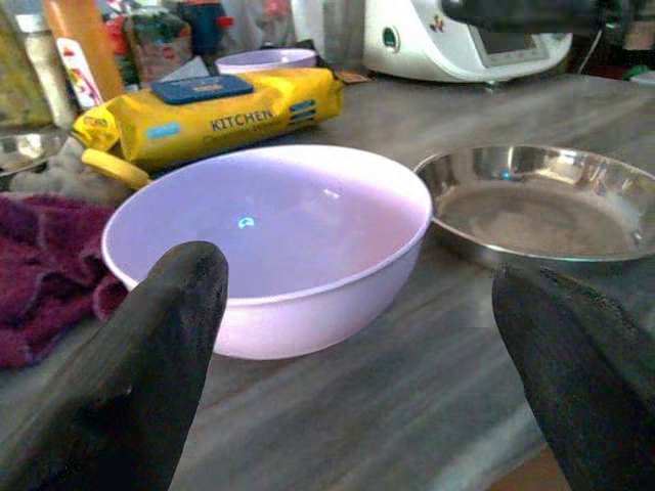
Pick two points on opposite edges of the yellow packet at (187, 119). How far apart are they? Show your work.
Actual size: about 24.8 cm
Endpoints: (87, 146), (338, 80)
Apparent size = sqrt((338 - 87)^2 + (146 - 80)^2) = 260 px
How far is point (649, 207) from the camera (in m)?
0.242
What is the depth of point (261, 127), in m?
0.395
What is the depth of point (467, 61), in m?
0.541
